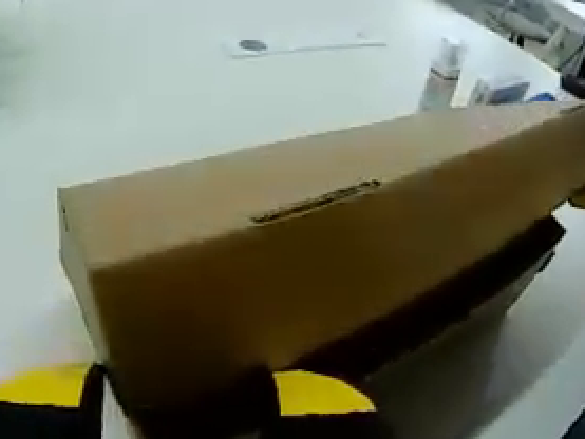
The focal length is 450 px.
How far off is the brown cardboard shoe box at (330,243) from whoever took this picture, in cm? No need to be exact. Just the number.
11
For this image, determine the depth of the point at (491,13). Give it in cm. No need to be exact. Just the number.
262
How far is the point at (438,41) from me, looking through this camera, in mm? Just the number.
788
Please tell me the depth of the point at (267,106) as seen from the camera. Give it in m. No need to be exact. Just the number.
0.49
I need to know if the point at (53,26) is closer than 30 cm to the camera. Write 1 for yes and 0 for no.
0
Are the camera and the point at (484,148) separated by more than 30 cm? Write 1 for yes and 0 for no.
0
